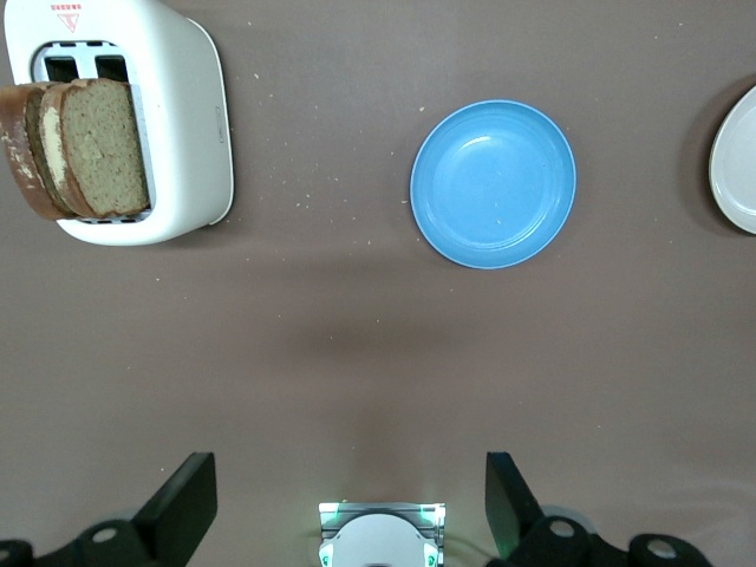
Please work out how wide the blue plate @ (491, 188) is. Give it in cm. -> roughly 20 centimetres
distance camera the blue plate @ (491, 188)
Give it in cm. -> Maybe 56 centimetres.
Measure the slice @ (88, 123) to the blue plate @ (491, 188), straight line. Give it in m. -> Somewhere around 0.42 metres.
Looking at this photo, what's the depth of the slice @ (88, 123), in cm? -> It's about 35 centimetres away.
